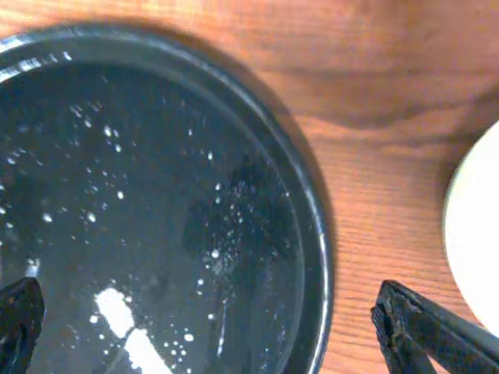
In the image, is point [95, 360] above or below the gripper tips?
Point [95, 360] appears below the gripper tips in the image.
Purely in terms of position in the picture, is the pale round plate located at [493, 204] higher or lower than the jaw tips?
In the picture, the pale round plate located at [493, 204] appears higher than the jaw tips.
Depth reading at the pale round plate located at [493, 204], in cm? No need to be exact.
From the lens, the pale round plate is about 22 cm away.
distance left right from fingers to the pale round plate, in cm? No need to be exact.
To line the gripper up with the pale round plate, it needs to move 19 cm to the right.
